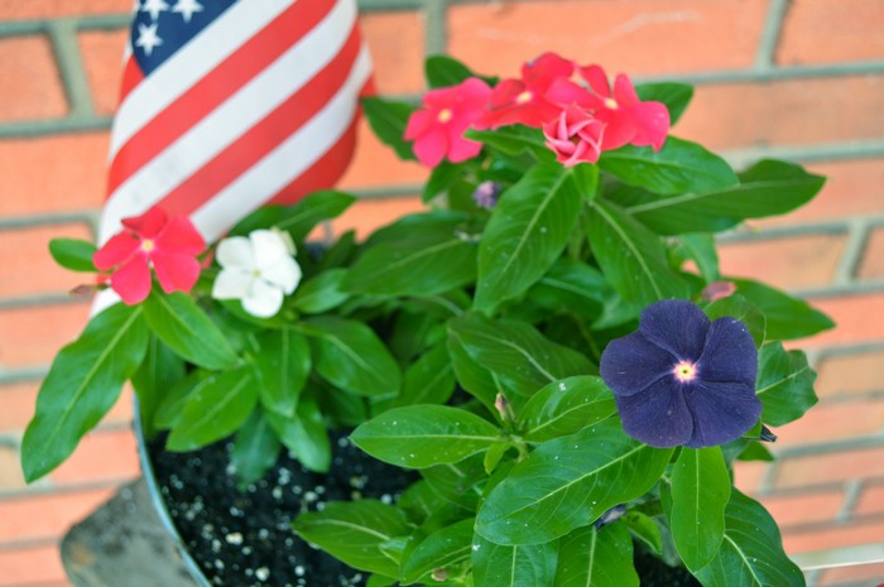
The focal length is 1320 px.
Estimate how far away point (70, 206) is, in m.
0.618
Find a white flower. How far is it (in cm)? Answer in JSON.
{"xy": [256, 270], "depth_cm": 47.8}
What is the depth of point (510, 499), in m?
0.388
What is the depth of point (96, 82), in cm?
58.2
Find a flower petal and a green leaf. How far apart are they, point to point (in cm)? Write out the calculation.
Flower petal: at (657, 414), depth: about 37.7 cm
Green leaf: at (733, 200), depth: about 47.5 cm
Offset across the image: about 8.0 cm
Depth offset = 47.5 - 37.7 = 9.8 cm
Distance = sqrt(offset across the image^2 + depth offset^2) = sqrt(8.0^2 + 9.8^2) = 12.7 cm
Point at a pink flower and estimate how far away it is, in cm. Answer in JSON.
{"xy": [150, 253], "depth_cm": 45.4}
